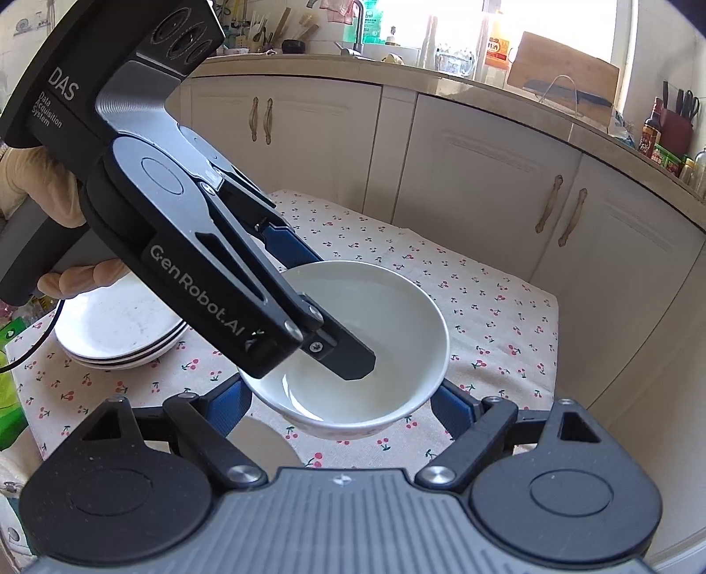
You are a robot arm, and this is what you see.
Question: Of pixel <598, 167> and pixel <377, 184>, which one is farther from the camera?
Answer: Pixel <377, 184>.

Question: Which is farther away in this picture, pixel <533, 342> or pixel <239, 141>?
Answer: Pixel <239, 141>.

Question: Does the camera see pixel <204, 307> at a greater distance than pixel <399, 283>?
Answer: No.

Question: How far would I have to move to get from pixel <239, 141> to pixel <204, 307> in a straight line (millimetres)? A rough figure will do. Say it as you would aloud.
Answer: One thousand fifty-one millimetres.

Question: From the camera, how far is pixel <595, 182> (millimetres)? A rough figure will do. Say it as you would aloud.
Answer: Four hundred ninety-three millimetres.

Question: I need the actual distance from pixel <595, 182> to pixel <598, 167>, not the on-screen one. Report lengths in millimetres. A rough figure will do. Say it as you would aloud.
Answer: Thirty-five millimetres.

